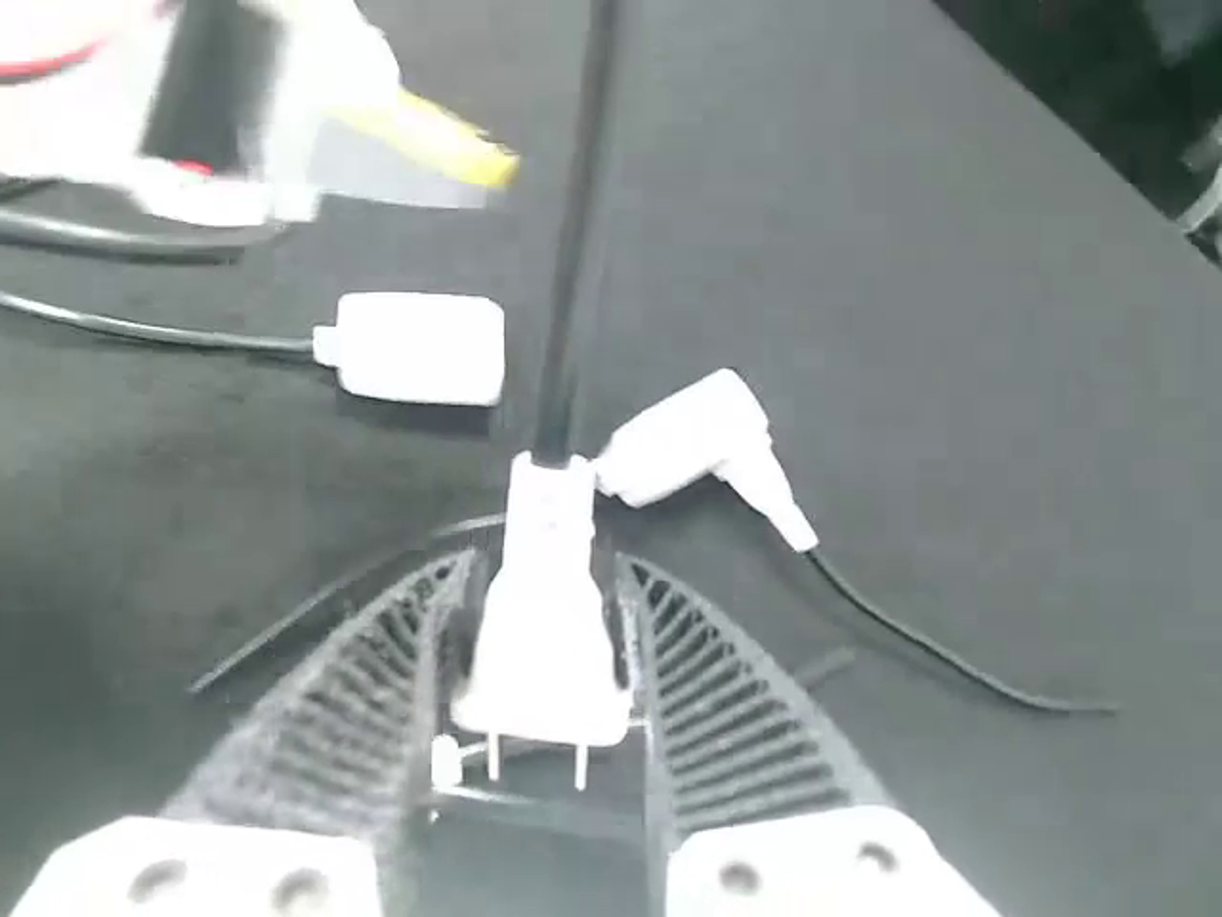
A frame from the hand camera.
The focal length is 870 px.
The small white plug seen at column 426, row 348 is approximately 3.4 cm in width.
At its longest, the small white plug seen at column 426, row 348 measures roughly 5.9 cm.
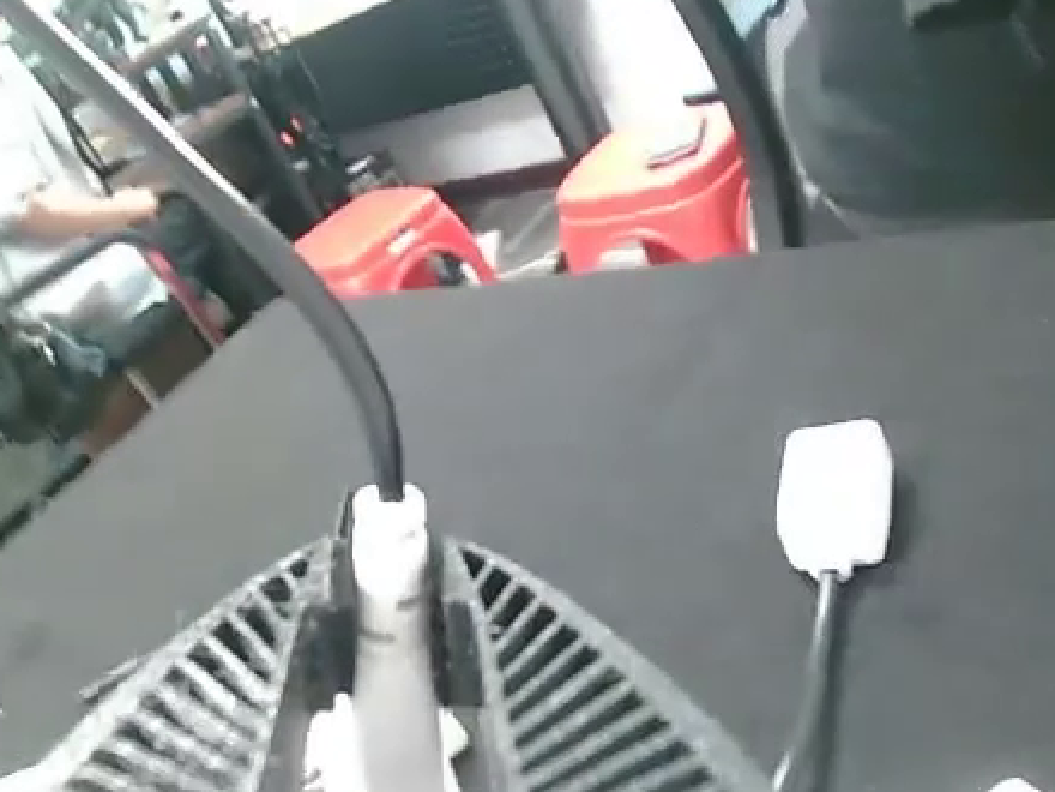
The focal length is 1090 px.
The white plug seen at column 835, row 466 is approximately 3.3 cm in width.
